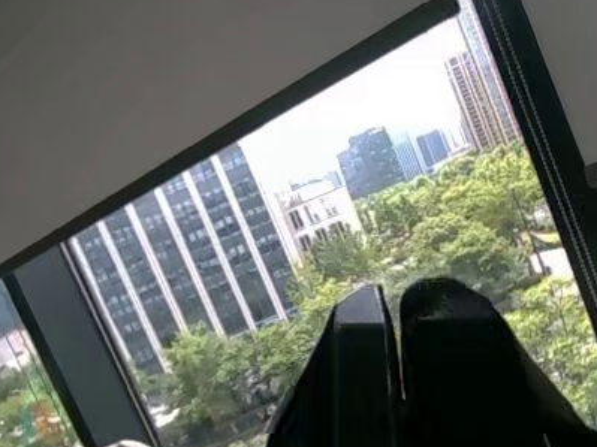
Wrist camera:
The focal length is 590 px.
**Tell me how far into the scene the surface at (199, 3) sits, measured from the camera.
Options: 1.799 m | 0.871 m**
0.871 m

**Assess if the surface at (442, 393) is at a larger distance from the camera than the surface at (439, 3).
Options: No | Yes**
No

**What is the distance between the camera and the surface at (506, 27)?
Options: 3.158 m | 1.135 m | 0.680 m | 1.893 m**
0.680 m

